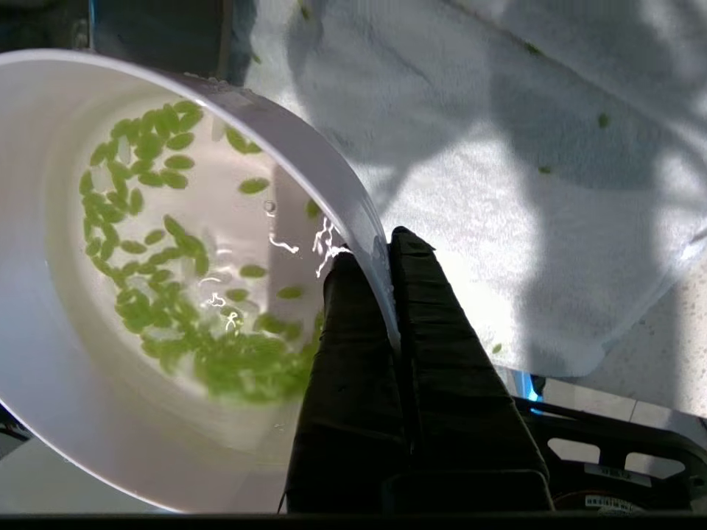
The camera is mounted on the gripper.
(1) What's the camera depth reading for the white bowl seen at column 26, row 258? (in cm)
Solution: 16.0 centimetres
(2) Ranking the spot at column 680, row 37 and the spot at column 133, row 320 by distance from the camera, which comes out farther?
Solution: the spot at column 680, row 37
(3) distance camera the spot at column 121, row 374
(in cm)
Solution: 17.8 centimetres
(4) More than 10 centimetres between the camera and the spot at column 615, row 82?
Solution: yep
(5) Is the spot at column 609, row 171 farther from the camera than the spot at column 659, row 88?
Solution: yep
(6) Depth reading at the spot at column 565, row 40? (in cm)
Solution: 24.6 centimetres
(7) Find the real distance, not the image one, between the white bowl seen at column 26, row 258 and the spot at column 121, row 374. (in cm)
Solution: 5.2 centimetres
